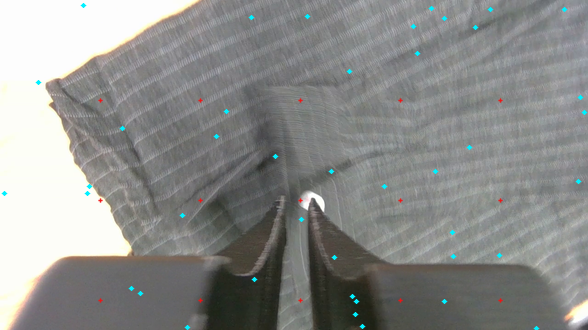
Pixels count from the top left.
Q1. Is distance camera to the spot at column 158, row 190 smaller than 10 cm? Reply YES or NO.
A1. NO

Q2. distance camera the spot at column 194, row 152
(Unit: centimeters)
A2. 19.2

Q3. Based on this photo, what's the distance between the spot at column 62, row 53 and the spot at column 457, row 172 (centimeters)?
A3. 27.0

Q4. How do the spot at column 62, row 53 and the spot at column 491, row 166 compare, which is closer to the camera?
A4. spot at column 62, row 53

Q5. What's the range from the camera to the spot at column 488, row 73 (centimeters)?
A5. 20.2

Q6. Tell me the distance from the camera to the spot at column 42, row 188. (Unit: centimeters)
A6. 19.1

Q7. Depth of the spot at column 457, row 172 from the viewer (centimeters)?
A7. 21.6

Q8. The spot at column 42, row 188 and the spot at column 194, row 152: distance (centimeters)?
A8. 10.1

